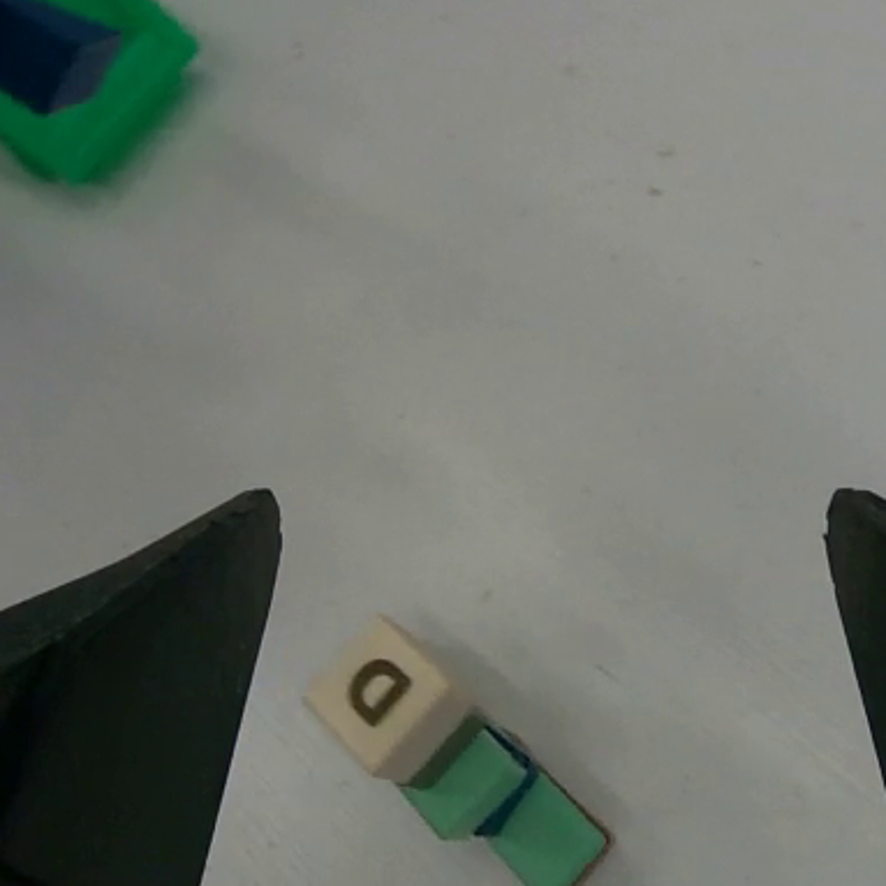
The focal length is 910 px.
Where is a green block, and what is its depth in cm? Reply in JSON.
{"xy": [484, 773], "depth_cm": 27.2}
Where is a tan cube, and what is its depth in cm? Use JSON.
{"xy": [387, 699], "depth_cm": 23.0}
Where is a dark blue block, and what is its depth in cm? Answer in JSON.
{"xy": [42, 52], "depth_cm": 29.9}
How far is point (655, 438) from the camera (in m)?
0.422
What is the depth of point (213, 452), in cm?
45.3
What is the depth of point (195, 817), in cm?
11.3
